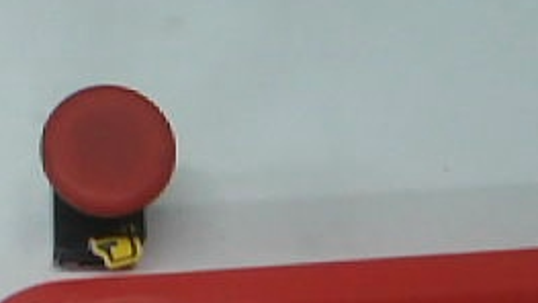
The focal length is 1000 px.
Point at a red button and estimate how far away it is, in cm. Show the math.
Location: (107, 144)
Edges: (41, 151), (174, 151)
Apparent size = 174 - 41 = 133 px
True size ≈ 3.8 cm
Distance from the camera = focal length × true size / apparent size = 1000 × 3.8 / 133 = 28.6 cm
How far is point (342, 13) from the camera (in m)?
0.392
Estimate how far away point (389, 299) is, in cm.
32.4
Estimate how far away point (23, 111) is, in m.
0.363
